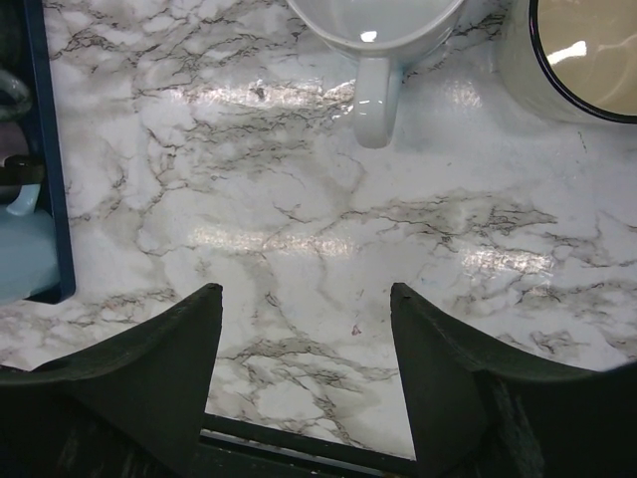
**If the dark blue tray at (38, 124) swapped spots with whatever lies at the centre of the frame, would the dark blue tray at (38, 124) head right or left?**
right

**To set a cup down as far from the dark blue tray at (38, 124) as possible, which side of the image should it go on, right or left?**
right

